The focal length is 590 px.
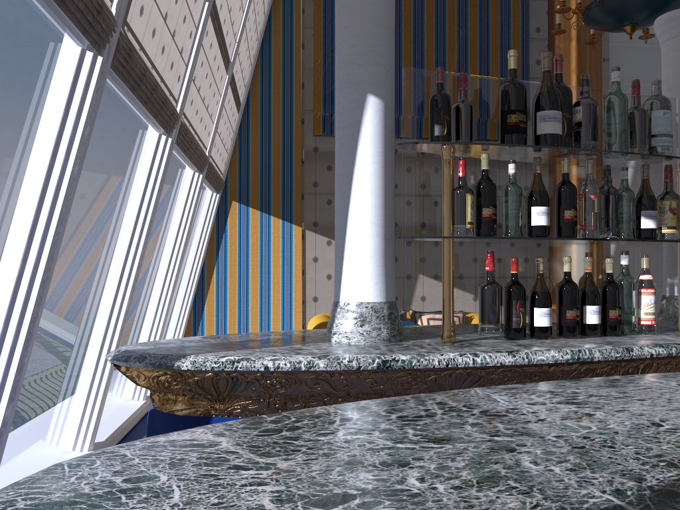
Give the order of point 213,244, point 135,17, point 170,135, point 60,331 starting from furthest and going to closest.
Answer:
point 60,331 → point 213,244 → point 170,135 → point 135,17

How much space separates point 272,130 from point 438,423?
6.54 m

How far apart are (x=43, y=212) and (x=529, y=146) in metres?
1.89

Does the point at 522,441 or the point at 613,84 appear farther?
the point at 613,84

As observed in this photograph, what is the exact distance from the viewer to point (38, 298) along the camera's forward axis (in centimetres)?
240

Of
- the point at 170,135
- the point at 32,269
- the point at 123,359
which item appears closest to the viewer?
the point at 123,359

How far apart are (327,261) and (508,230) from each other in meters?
5.42

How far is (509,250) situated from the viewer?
1.86 metres

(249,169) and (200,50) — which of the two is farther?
(249,169)

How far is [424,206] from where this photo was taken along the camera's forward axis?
69.9 inches

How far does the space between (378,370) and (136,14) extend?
2.20 meters

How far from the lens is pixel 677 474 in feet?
1.95

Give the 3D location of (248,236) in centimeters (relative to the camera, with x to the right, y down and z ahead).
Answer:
(-123, -30, 695)

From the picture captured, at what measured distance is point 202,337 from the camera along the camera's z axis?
1.82 metres

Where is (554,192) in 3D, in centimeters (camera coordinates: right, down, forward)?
(61, -21, 178)

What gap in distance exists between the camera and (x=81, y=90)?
7.86 feet

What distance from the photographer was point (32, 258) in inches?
93.1

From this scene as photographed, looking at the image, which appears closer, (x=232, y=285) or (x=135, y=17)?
(x=135, y=17)

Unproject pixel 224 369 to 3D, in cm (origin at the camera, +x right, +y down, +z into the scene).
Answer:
(-31, 26, 140)

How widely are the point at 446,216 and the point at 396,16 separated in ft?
20.0

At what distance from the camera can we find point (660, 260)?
2.05m

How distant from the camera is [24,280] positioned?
236cm

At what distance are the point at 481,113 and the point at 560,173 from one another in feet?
1.12
